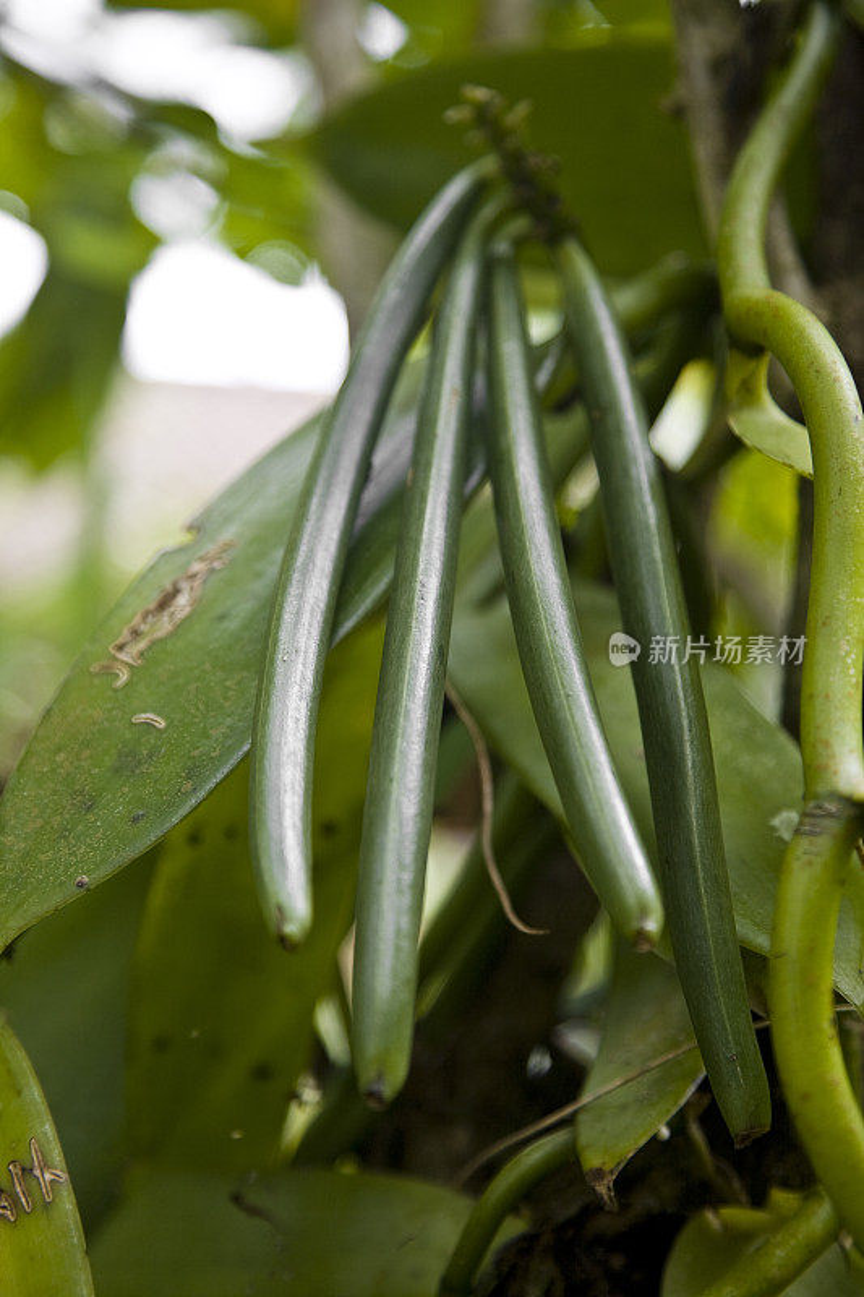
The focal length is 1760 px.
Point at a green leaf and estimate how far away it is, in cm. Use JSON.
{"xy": [230, 957], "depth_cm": 38.1}
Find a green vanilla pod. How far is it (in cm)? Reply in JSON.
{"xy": [668, 706], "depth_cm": 30.4}
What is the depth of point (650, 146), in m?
0.49
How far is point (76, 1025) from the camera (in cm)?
39.0
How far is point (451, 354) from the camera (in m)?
0.35
